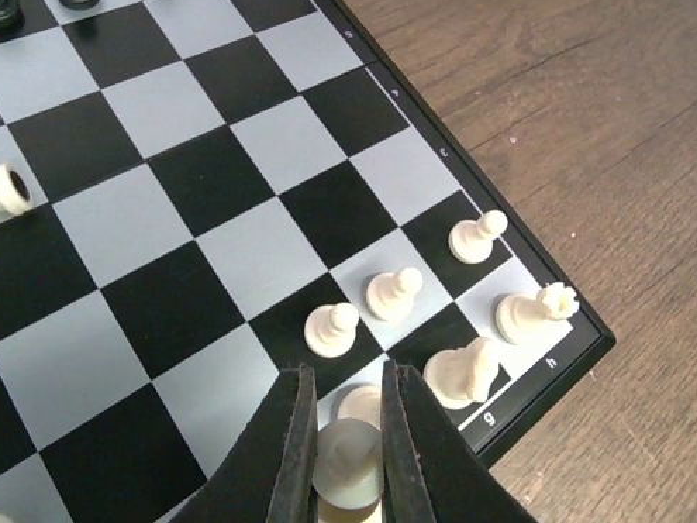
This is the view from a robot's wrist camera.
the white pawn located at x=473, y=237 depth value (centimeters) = 19
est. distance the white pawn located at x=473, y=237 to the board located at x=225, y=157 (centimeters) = 9
